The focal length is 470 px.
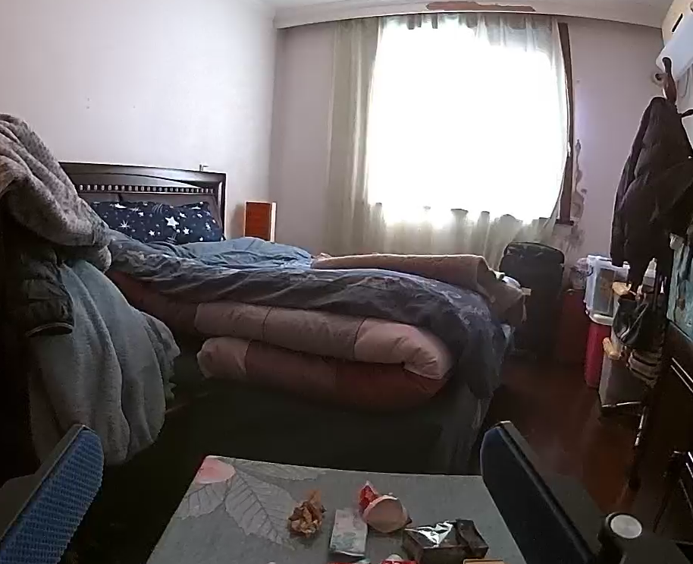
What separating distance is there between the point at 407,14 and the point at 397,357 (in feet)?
10.659

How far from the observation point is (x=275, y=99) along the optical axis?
3.772 metres

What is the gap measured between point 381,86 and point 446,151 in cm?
72.4

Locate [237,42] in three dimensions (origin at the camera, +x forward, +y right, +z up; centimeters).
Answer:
(320.2, -79.6, 187.4)

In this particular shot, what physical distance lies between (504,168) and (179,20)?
2.461m

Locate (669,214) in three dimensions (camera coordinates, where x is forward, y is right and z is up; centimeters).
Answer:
(115.9, 99.4, 20.8)

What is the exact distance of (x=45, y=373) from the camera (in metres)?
0.631

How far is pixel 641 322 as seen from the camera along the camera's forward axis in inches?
66.30

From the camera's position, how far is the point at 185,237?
238.8 cm

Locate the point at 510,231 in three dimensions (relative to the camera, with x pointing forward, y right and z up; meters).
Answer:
(3.144, 1.169, 0.360)

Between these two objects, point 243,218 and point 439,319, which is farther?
point 243,218

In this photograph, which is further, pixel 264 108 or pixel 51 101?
pixel 264 108

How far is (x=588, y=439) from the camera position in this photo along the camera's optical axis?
183.3 cm

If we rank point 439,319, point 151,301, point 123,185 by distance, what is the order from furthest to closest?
point 123,185 > point 151,301 > point 439,319

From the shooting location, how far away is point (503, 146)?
3.110m

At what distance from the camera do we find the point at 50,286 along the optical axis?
25.51 inches

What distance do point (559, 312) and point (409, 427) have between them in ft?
7.741

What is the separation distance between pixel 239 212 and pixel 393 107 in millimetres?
1450

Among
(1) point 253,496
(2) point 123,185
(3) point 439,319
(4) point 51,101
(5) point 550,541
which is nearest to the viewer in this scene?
(5) point 550,541

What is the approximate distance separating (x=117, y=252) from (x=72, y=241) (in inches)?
20.51

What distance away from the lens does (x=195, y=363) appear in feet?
3.324

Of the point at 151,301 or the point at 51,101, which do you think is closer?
the point at 151,301

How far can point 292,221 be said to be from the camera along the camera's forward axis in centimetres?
380.4
